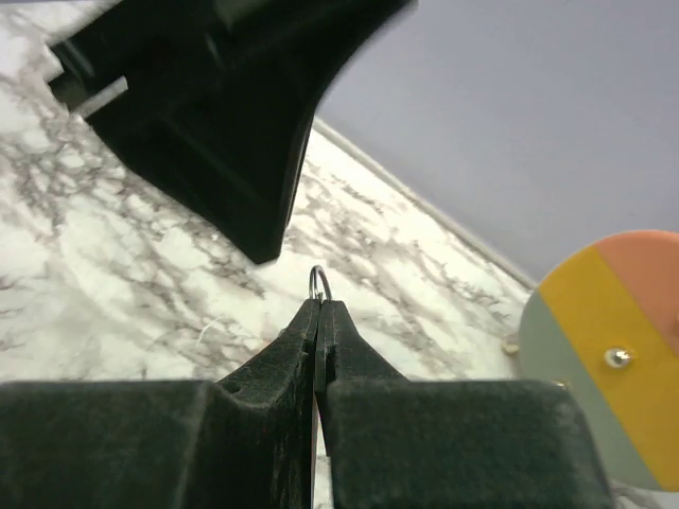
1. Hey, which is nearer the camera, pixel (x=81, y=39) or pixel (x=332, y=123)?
Pixel (x=81, y=39) is nearer.
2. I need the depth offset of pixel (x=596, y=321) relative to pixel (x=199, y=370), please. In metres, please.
Approximately 0.058 m.
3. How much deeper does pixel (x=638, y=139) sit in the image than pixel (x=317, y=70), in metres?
Roughly 0.405 m farther from the camera.
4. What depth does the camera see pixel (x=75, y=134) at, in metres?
Looks like 0.472 m.
